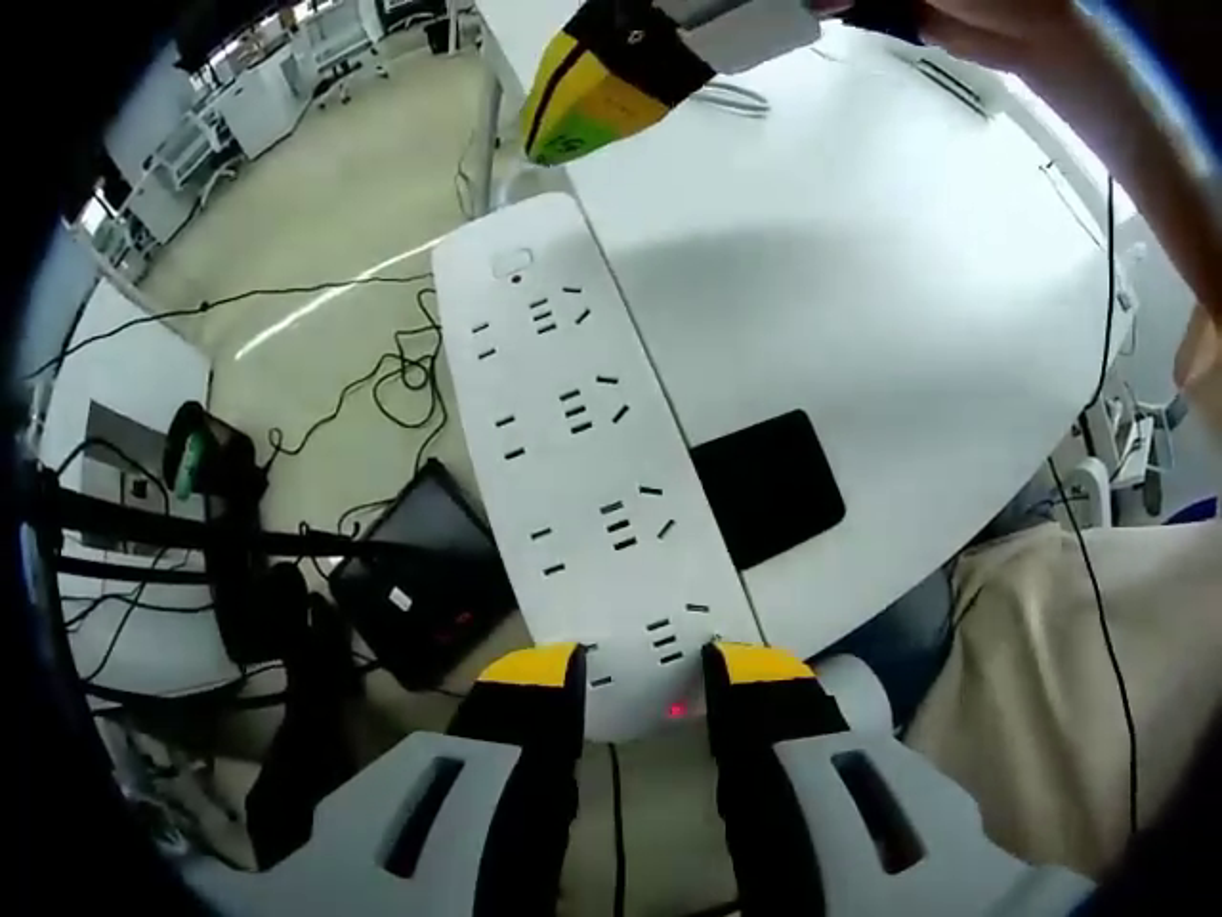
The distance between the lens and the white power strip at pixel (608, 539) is 12.9 centimetres.
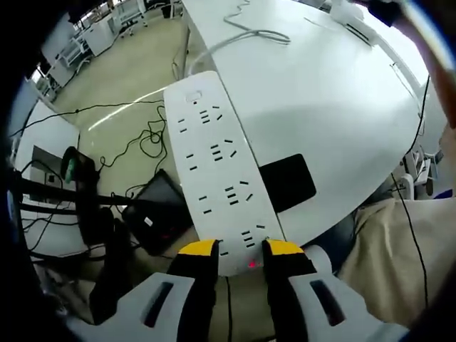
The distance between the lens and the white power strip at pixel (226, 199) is 13.0 centimetres.
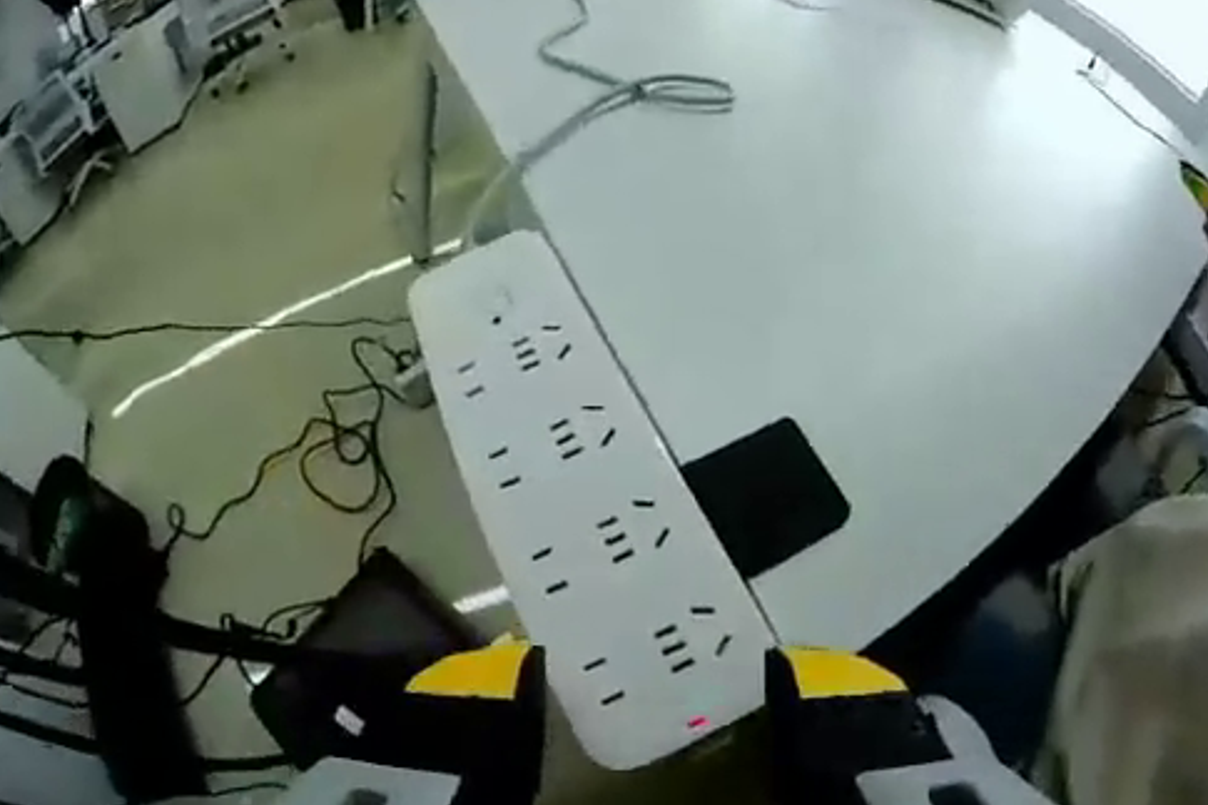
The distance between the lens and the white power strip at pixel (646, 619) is 16.1 centimetres.
